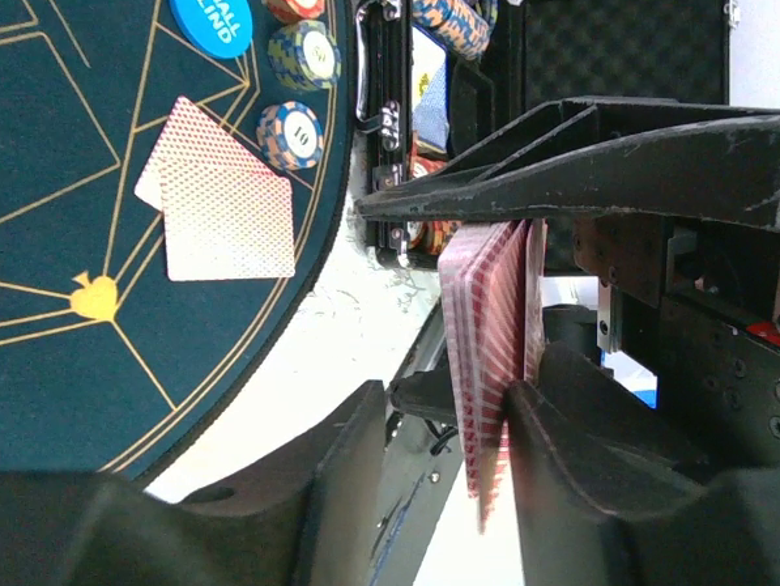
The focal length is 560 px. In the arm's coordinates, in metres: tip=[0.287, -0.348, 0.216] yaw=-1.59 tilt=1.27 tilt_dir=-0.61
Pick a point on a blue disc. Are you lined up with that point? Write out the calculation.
Blue disc: at (224, 42)
Where the gripper would land, going straight down: (447, 384)
Gap right in the picture ≈ 0.073 m, after correcting for the viewing angle (in raw pixels, the point is left of the landing spot)
Gap up in the picture ≈ 0.176 m
Picture right, in the arm's axes = (cos(yaw), sin(yaw)) = (cos(-1.59), sin(-1.59)) = (-0.019, -1.000)
Picture up, in the arm's axes = (-sin(yaw), cos(yaw)) = (1.000, -0.019)
Move = gap right × picture right + gap up × picture up = 0.073 × (-0.019, -1.000) + 0.176 × (1.000, -0.019) = (0.175, -0.076) m
New position = tip + move = (0.287, -0.348) + (0.175, -0.076) = (0.462, -0.424) m
Distance to move = √(0.175² + (-0.076)²) = 0.191 m
Lined up (within 0.02 m)? 0.191 ≥ 0.02, so no
